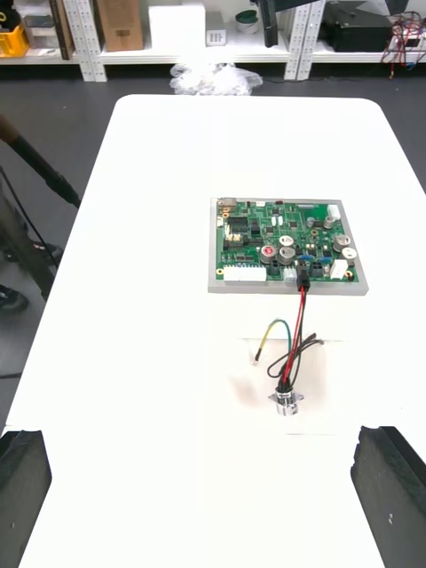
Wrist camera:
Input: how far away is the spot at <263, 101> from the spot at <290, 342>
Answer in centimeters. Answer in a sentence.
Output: Measured point to point, the spot at <290, 342> and the spot at <263, 101> are 75.2 centimeters apart.
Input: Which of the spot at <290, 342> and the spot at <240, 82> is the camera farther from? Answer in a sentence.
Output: Of the spot at <290, 342> and the spot at <240, 82>, the more remote from the camera is the spot at <240, 82>.
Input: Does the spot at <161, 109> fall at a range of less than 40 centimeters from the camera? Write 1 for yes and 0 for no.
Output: 0
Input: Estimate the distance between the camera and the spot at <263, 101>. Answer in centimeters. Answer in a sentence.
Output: The distance from the camera to the spot at <263, 101> is 97.6 centimeters.
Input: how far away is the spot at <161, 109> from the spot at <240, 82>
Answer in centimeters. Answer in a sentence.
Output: The distance from the spot at <240, 82> to the spot at <161, 109> is 153.4 centimeters.
